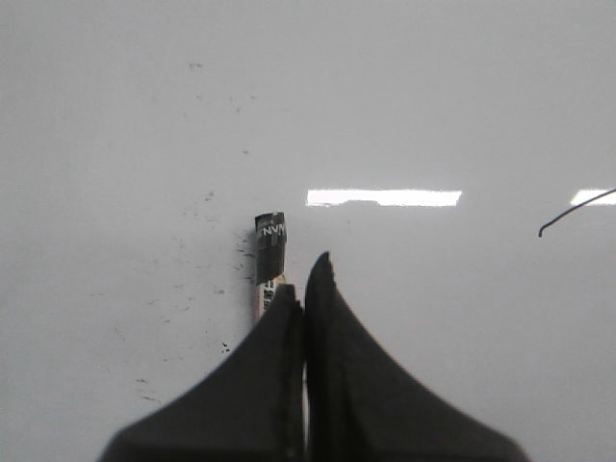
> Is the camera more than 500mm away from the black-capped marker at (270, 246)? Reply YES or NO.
NO
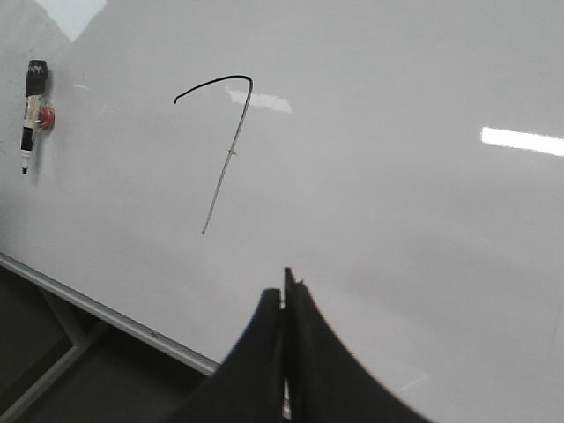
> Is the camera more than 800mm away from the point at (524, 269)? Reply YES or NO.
NO
